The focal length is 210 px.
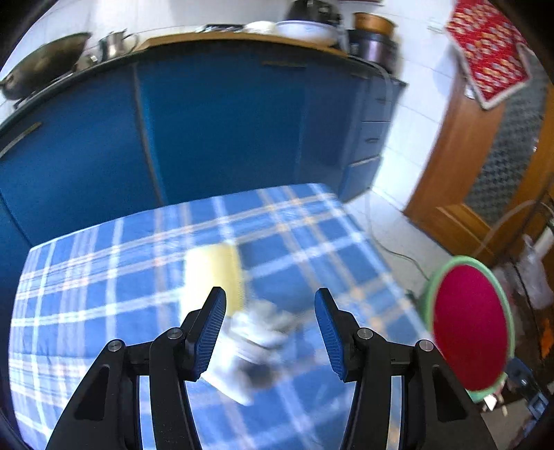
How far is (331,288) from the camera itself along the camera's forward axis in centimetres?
20.8

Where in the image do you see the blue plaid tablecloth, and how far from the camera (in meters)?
(104, 277), 0.193 meters

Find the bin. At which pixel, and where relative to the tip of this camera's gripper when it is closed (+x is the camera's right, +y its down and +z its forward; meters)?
(429,301), offset (0.219, 0.055, 0.098)

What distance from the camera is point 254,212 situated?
0.913 feet

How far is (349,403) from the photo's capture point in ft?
0.43

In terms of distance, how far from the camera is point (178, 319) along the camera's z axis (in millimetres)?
175

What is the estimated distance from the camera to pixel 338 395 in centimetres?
13.6

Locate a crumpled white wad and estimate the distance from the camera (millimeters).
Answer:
(253, 343), 133 millimeters

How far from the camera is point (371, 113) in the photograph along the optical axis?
0.80m

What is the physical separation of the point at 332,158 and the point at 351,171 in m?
0.22

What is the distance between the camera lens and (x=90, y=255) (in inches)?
8.29

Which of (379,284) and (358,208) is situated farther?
(358,208)

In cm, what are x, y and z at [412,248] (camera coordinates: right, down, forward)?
(78.0, 6.5, 100.8)

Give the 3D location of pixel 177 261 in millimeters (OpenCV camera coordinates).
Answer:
(-105, 28, 219)

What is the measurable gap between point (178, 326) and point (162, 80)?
42.4 centimetres

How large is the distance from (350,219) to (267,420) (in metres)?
0.26

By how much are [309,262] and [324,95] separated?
618mm

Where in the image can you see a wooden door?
[485, 173]

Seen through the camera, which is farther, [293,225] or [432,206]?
[432,206]

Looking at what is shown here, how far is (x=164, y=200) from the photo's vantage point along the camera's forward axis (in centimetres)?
48.4

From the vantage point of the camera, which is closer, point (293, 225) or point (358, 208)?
point (293, 225)
